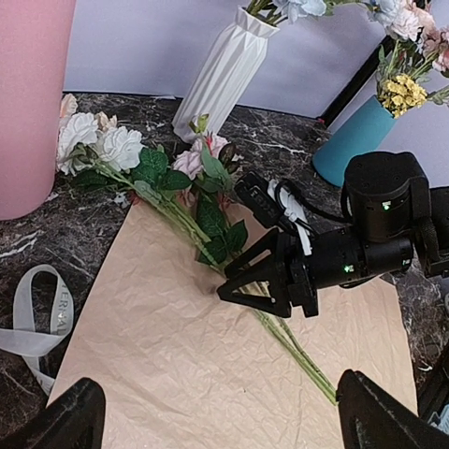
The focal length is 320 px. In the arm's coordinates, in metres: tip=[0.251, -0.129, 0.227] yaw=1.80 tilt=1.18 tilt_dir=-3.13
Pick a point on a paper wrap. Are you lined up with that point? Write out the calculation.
Paper wrap: pixel (192, 374)
Where the gripper would land if lowered vertically: (112, 427)
Offset right in the image ≈ 0.077 m
Offset up in the image ≈ 0.064 m
Image right, in the arm's axes = (cos(yaw), sin(yaw)) = (cos(1.80), sin(1.80)) = (-0.227, 0.974)
Image up, in the arm's axes = (-sin(yaw), cos(yaw)) = (-0.974, -0.227)
Move = offset right * image right + offset up * image up = 0.077 * (-0.227, 0.974) + 0.064 * (-0.974, -0.227) = (-0.080, 0.060) m
Goal = tip + move = (0.251, -0.129) + (-0.080, 0.060) = (0.171, -0.069) m
Length of the move = sqrt((-0.080)^2 + 0.060^2) = 0.100 m
Lined up (within 0.02 m)? 0.100 >= 0.02, so no
